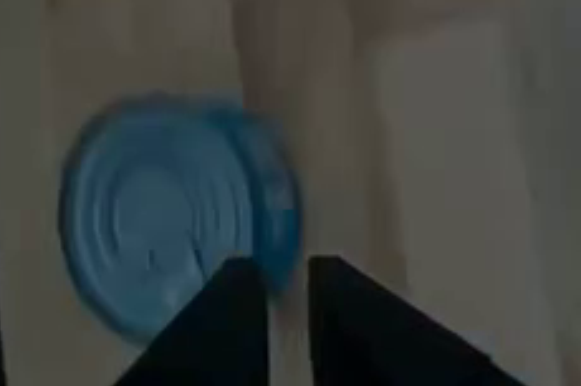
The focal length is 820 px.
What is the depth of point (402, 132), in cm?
26.1
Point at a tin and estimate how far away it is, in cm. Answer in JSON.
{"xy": [162, 210], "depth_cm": 27.6}
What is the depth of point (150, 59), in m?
0.321
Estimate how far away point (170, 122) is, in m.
0.274
